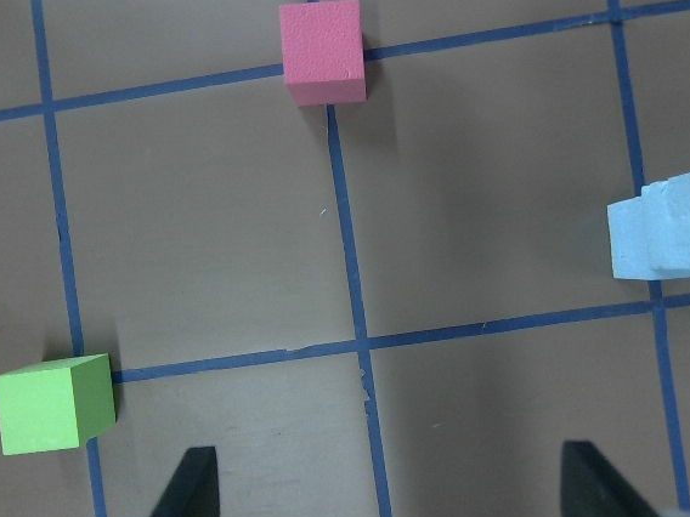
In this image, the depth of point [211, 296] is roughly 19.3 inches.
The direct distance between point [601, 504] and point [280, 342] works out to 15.2 inches.
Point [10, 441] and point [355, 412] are 10.6 inches apart.
